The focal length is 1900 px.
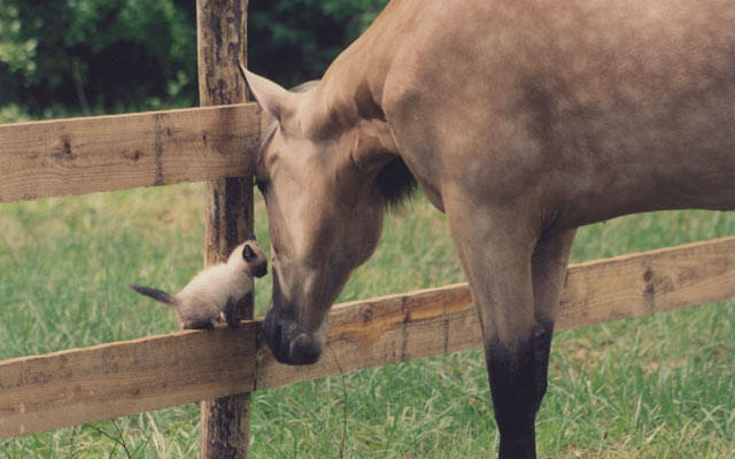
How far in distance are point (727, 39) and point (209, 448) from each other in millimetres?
2612

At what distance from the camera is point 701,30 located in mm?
4660

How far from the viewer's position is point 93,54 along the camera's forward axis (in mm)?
20172

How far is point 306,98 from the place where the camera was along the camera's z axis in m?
6.10

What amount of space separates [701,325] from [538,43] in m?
4.80

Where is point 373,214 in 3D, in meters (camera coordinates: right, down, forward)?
(0.02, -0.05, 6.36)

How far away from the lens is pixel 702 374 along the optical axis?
8273 mm

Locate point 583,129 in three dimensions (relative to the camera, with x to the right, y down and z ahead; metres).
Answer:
(0.57, -0.26, 5.00)

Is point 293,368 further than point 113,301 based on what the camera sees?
No

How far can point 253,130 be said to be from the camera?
629cm

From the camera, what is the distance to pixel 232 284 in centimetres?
602

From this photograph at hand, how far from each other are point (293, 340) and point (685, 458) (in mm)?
1628

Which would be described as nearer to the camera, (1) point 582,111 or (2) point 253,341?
(1) point 582,111

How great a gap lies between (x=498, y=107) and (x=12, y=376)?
161 cm

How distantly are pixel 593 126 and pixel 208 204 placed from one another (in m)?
1.74

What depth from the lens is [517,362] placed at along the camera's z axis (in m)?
5.50

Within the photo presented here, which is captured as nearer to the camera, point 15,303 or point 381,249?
point 15,303

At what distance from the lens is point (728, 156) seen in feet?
15.9

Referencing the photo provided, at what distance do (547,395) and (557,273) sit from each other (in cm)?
159

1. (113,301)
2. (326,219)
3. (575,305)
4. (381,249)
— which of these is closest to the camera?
(326,219)

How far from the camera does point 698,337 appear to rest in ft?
30.5

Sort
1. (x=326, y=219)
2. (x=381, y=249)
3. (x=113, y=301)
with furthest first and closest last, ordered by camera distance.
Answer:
(x=381, y=249) → (x=113, y=301) → (x=326, y=219)

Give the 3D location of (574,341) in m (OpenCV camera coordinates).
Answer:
(1.04, 0.56, 9.55)
